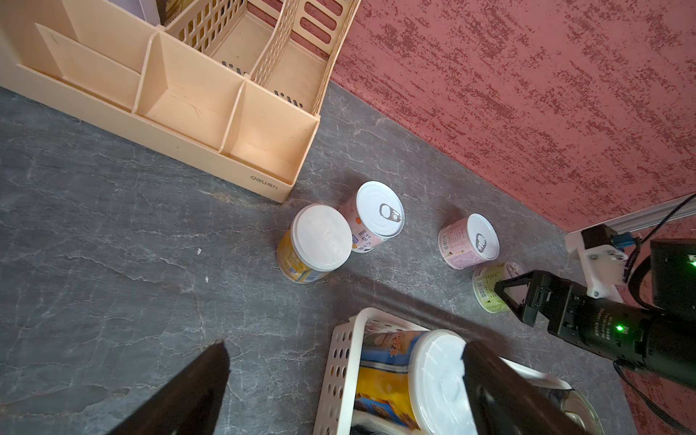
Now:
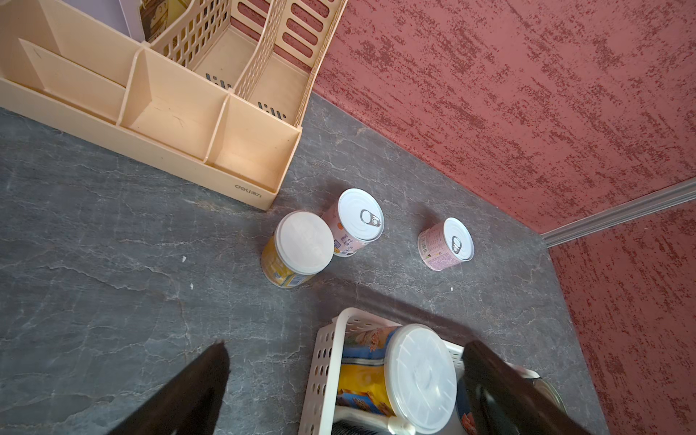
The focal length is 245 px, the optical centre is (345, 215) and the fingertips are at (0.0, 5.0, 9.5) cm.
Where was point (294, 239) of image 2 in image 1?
[311, 234]
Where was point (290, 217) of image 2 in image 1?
[307, 210]
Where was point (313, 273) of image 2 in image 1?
[330, 270]
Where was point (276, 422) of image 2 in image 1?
[290, 422]
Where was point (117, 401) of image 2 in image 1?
[132, 394]
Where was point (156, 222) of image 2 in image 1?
[172, 213]
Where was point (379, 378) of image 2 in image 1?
[402, 388]
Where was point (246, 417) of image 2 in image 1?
[260, 415]
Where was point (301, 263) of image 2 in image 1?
[317, 259]
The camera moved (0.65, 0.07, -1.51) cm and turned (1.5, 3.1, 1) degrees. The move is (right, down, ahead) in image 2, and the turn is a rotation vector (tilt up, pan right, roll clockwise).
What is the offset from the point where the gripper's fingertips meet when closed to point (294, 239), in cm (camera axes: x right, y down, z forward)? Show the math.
Match in image 1: (311, 234)
Lens distortion: small
With the camera's turn undone = (311, 234) rotated by (-1.5, -3.1, -1) degrees = (298, 241)
Parallax in x = 298 - 294 = 4 px, too small to triangulate
Depth ≈ 25.3 cm
Right of the camera ≈ -5.2 cm
Down from the camera ≈ 2.3 cm
From the fingertips = (right, down, depth) - fingertips = (-5.2, 2.3, 25.3) - (0.0, 5.0, 9.5) = (-5.2, -2.7, 15.8) cm
Between the fingers? no
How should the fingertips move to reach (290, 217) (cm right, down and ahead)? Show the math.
Match in image 1: (307, 210)
Lens distortion: small
With the camera's turn undone = (307, 210) rotated by (-1.5, -3.1, -1) degrees = (293, 217)
Parallax in x = 293 - 290 = 3 px, too small to triangulate
Depth ≈ 26.1 cm
Right of the camera = (x - centre x) · depth / focal length = (290 - 345) · 26.1 / 245 = -5.9 cm
Down from the camera = (y - centre y) · depth / focal length = (217 - 215) · 26.1 / 245 = 0.2 cm
From the fingertips = (right, down, depth) - fingertips = (-5.9, 0.2, 26.1) - (0.0, 5.0, 9.5) = (-5.9, -4.8, 16.6) cm
Between the fingers? no
